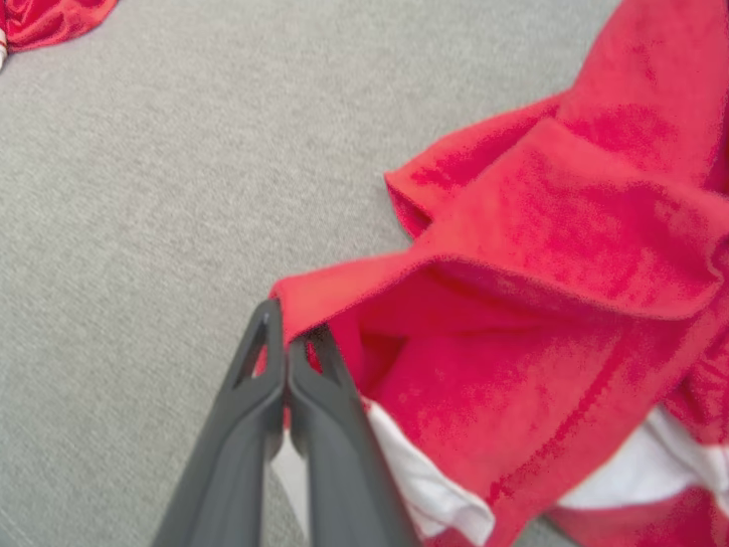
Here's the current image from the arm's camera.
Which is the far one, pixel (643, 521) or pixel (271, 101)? It would be pixel (271, 101).
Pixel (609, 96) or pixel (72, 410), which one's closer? Pixel (609, 96) is closer to the camera.
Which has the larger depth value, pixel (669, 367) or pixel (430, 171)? The more distant is pixel (430, 171).
